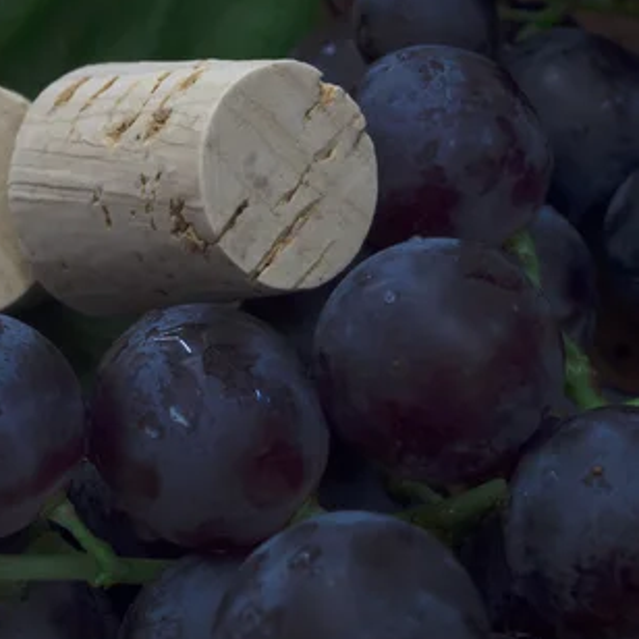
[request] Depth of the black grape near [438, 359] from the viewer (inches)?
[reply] 8.3 in
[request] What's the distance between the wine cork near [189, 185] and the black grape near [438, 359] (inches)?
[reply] 1.3 in
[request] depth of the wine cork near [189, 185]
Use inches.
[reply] 9.0 in
